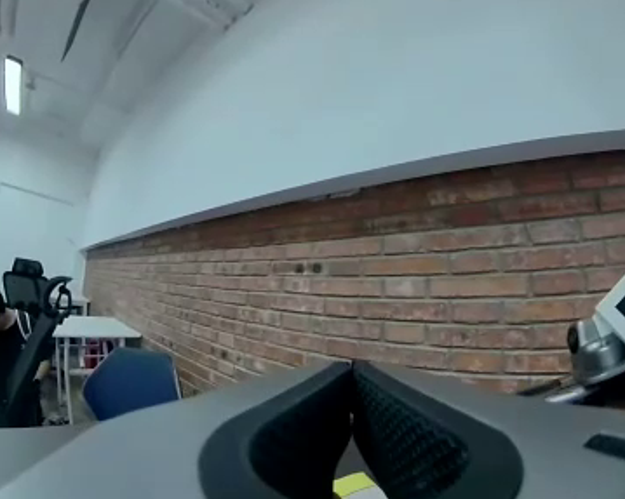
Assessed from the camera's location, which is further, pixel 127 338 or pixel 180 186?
pixel 127 338

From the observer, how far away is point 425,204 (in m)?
0.64

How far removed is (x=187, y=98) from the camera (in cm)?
151.3

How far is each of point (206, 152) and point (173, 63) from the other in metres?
1.83

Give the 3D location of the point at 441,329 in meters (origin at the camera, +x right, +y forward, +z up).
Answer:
(0.302, 0.568, -0.196)

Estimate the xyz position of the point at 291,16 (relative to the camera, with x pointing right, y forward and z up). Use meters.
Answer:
(-0.134, 0.997, 1.101)

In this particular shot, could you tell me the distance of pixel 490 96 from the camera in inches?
17.54

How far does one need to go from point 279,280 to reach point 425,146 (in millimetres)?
628

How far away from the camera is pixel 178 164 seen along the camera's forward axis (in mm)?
1321

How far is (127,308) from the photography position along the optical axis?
6.191 feet

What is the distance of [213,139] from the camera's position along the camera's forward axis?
112.4cm

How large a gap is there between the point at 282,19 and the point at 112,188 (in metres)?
2.33

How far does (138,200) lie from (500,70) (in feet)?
6.67

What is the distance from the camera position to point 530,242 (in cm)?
47.3

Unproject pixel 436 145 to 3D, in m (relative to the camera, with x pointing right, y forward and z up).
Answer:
(0.269, 0.511, 0.231)

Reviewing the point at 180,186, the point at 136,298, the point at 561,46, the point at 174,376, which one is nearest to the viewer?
the point at 561,46

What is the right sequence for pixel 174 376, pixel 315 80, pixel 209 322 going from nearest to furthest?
pixel 315 80 < pixel 174 376 < pixel 209 322

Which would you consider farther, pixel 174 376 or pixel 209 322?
pixel 209 322

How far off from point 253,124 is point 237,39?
2.825 feet

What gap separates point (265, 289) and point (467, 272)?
0.67 meters

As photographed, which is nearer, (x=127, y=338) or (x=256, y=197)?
(x=256, y=197)

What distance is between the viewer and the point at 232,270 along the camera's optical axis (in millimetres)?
1085

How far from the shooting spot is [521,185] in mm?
497
